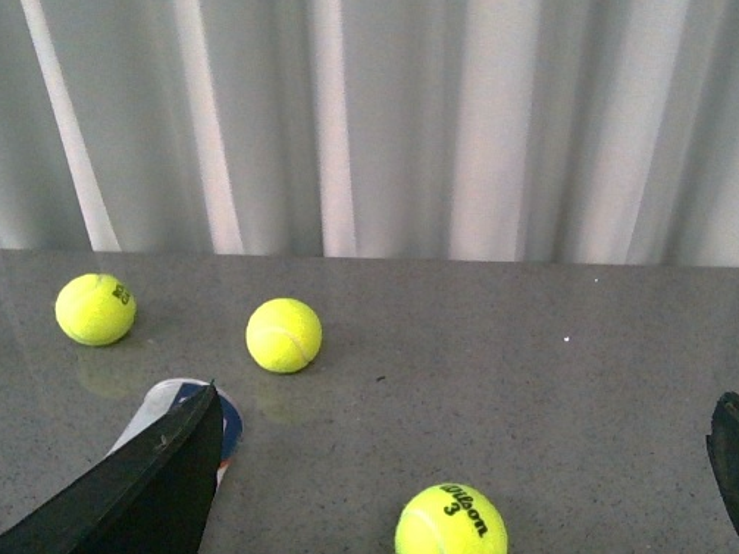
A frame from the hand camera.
Q1. Between the yellow-green ball located at (x=448, y=542) and point (x=322, y=62), how far is it?
A1. about 49.0 cm

Q2. Farther one, point (x=682, y=349) or the yellow-green ball located at (x=448, y=542)?
A2. point (x=682, y=349)

Q3. What's the distance between point (x=107, y=180) and point (x=682, y=349)?
A3. about 67.0 cm

Q4. Distance, point (x=247, y=376) to point (x=65, y=422)?
A4. about 14.9 cm

